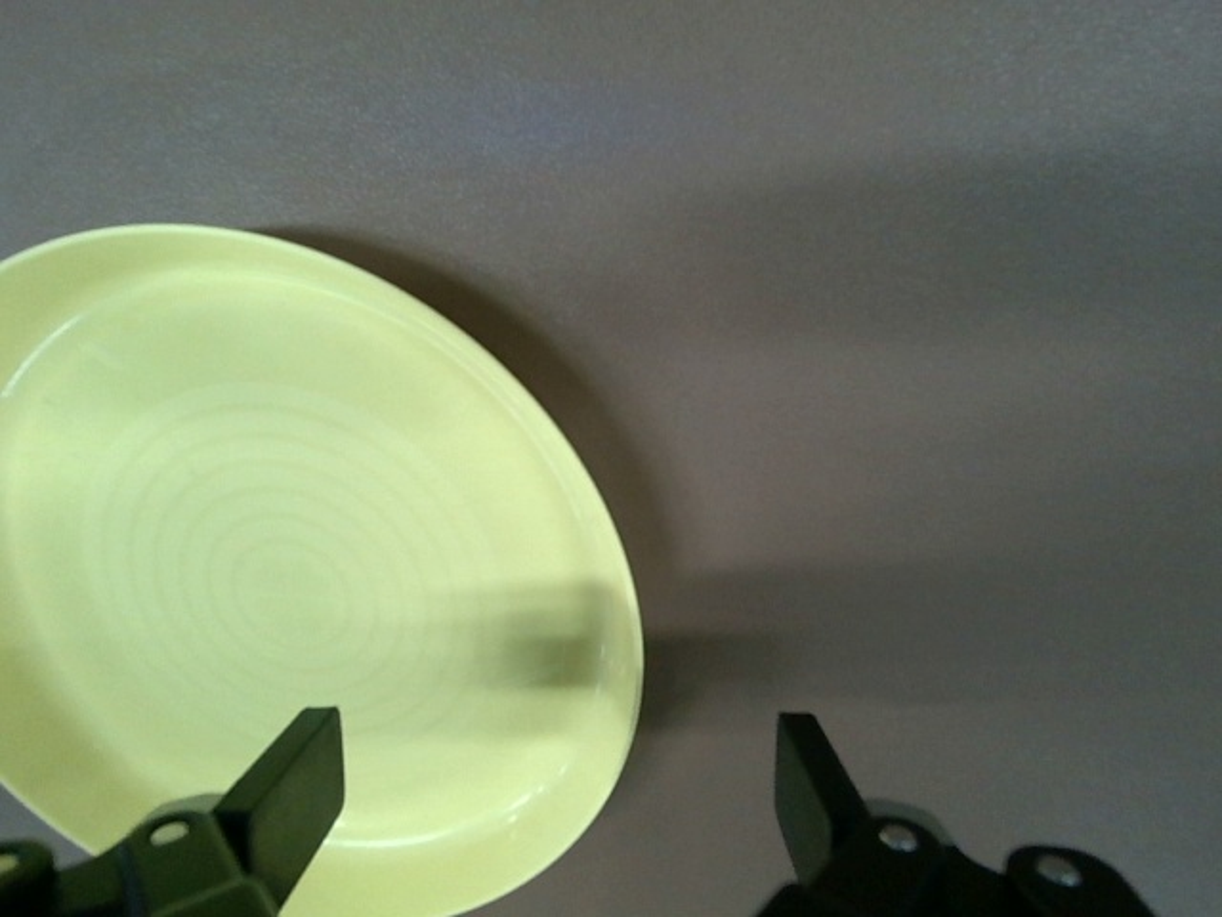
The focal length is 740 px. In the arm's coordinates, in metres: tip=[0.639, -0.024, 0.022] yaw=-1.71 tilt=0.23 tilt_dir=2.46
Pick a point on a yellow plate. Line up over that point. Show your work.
Yellow plate: at (287, 497)
Going straight down, the gripper lands at: (577, 690)
Offset right in the image: about -0.068 m
Offset up in the image: about 0.046 m
Image right, in the arm's axes = (cos(yaw), sin(yaw)) = (cos(-1.71), sin(-1.71)) = (-0.139, -0.990)
Image up, in the arm's axes = (-sin(yaw), cos(yaw)) = (0.990, -0.139)
Move = offset right * image right + offset up * image up = -0.068 * (-0.139, -0.990) + 0.046 * (0.990, -0.139) = (0.055, 0.061) m
Goal = tip + move = (0.639, -0.024) + (0.055, 0.061) = (0.694, 0.037) m
Distance to move = sqrt(0.055^2 + 0.061^2) = 0.082 m
Already lined up (within 0.02 m)? 0.082 >= 0.02, so no
